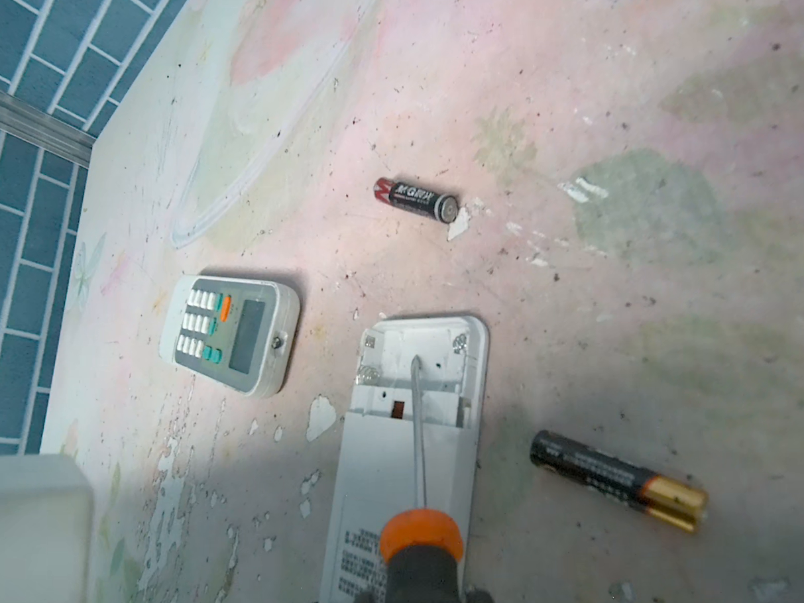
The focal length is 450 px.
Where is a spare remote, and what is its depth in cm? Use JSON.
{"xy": [229, 334], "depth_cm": 24.1}
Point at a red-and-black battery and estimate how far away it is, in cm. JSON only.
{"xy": [416, 199], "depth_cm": 17.6}
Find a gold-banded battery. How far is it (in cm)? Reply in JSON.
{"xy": [618, 480], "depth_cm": 11.3}
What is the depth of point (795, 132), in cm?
11.1
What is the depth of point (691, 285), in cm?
11.9
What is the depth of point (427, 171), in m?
0.191
